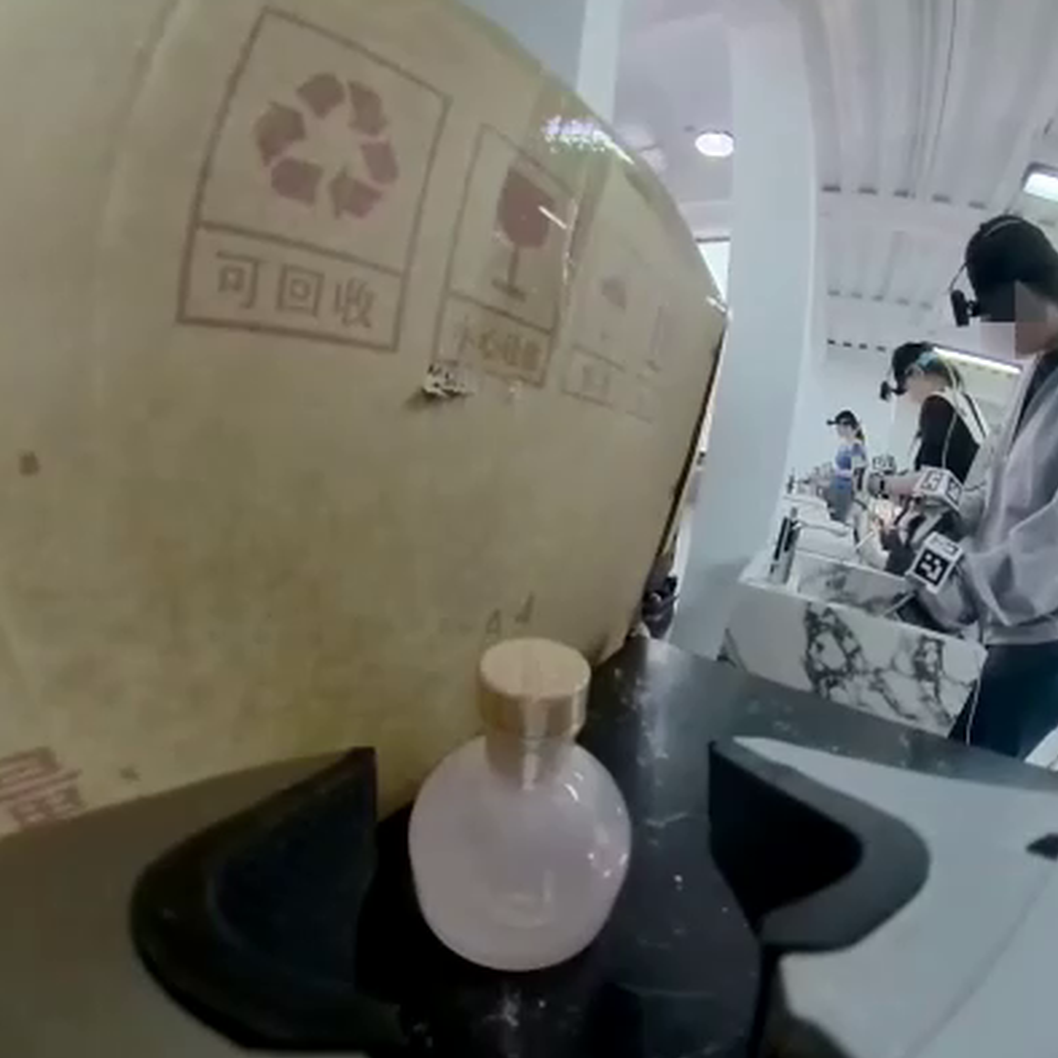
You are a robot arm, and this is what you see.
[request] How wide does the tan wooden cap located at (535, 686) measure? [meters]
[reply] approx. 0.028 m
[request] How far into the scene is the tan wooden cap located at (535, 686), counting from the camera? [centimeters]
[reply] approx. 10.1 cm
